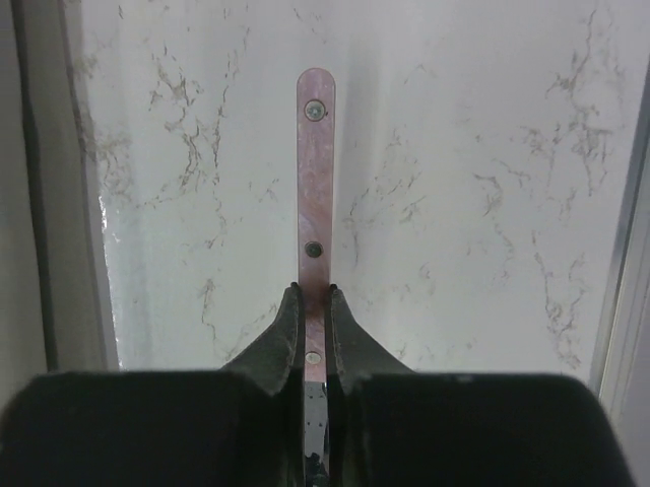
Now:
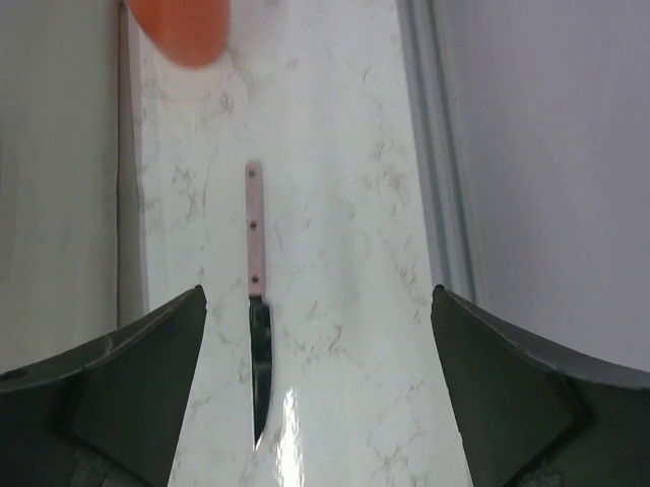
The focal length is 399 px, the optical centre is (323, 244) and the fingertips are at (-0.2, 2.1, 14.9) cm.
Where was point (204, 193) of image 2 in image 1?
[217, 131]
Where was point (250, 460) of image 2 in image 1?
out of view
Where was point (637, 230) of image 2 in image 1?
out of view
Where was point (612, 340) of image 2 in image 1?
out of view
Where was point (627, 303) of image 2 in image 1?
out of view
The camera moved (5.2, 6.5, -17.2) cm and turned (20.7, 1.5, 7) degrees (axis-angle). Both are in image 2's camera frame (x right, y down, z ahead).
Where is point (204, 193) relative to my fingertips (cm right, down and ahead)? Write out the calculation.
Match in image 1: (217, 131)
Lens distortion: small
With the camera's turn undone = (217, 131) rotated by (-20.7, -1.5, -7) degrees = (205, 292)
Parallax in y = 292 − 193 = 99 px
Pixels from centre = 292 − 244 = 48 px
Depth = (focal length × move down − pixels from centre × move ahead) / parallax = (399 × 6.5 − 48 × (-17.2)) / 99 = (2593.5 − (-825.6)) / 99 = 3419.1 / 99 = 34.5 cm
Right of the camera = (x − centre x) × depth / focal length = (204 − 323) × 34.5 / 399 = -10.3 cm
Down from the camera = (y − centre y) × depth / focal length = (193 − 244) × 34.5 / 399 = -4.4 cm
From the fingertips = (right, down, depth) − fingertips = (-10.3, -4.4, 34.5) − (-0.2, 2.1, 14.9) = (-10.1, -6.5, 19.6) cm
Between the fingers? no
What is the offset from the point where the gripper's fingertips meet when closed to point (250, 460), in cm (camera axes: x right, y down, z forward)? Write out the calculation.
Match in image 1: out of view, so can't triangulate
Depth ≈ 30.9 cm
Right of the camera ≈ -5.7 cm
Down from the camera ≈ 16.9 cm
From the fingertips = (right, down, depth) − fingertips = (-5.7, 16.9, 30.9) − (-0.2, 2.1, 14.9) = (-5.5, 14.8, 16.0) cm
Between the fingers? no
